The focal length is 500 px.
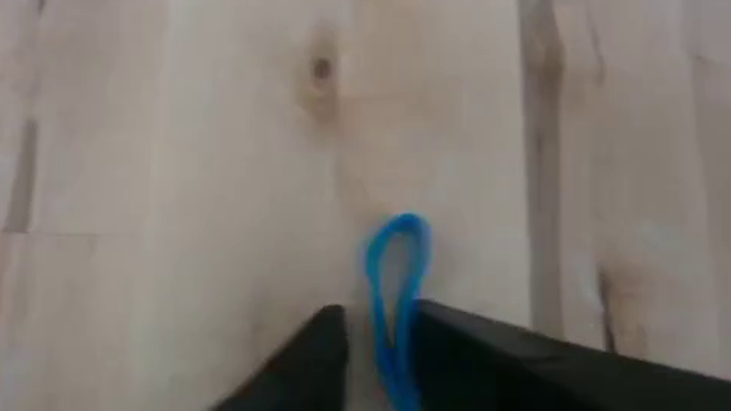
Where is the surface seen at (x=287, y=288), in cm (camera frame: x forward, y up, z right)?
(10.1, -1.7, -1.6)

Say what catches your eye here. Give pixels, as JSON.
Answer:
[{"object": "single blue rubber band", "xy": [394, 284]}]

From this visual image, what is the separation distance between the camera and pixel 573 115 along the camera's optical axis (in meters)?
0.117

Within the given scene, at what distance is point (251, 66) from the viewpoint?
0.366 feet

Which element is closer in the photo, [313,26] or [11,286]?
[11,286]

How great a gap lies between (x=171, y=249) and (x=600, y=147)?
9.7 cm

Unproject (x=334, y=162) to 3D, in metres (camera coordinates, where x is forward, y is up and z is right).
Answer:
(0.108, 0.009, -0.007)

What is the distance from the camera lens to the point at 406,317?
0.324 feet

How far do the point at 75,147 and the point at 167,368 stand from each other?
5.1 cm

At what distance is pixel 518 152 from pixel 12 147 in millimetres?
110

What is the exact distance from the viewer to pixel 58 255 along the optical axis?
97mm

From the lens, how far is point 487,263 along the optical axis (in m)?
0.106

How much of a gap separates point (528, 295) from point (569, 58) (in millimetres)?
56

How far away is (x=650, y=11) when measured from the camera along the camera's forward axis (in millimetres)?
126

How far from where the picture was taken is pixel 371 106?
112mm

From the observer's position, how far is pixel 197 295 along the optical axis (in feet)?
0.323

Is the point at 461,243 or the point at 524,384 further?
the point at 461,243
